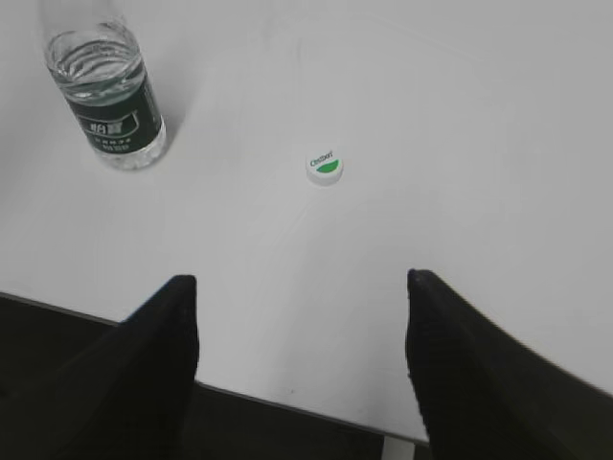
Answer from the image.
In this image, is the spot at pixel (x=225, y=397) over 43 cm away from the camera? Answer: No.
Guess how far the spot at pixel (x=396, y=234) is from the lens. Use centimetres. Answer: The spot at pixel (x=396, y=234) is at a depth of 36.9 cm.
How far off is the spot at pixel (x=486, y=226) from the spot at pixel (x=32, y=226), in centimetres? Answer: The distance separating the spot at pixel (x=32, y=226) and the spot at pixel (x=486, y=226) is roughly 34.8 cm.
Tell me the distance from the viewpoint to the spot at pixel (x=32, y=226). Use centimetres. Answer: The z-distance from the camera to the spot at pixel (x=32, y=226) is 35.1 cm.
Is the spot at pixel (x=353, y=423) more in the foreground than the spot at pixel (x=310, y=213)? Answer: Yes.
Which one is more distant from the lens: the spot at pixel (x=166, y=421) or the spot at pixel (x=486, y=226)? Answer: Ranking the spot at pixel (x=166, y=421) and the spot at pixel (x=486, y=226) by depth, the farther comes out as the spot at pixel (x=486, y=226).
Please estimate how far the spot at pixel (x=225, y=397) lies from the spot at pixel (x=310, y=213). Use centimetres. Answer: The spot at pixel (x=225, y=397) and the spot at pixel (x=310, y=213) sit about 14.7 cm from each other.
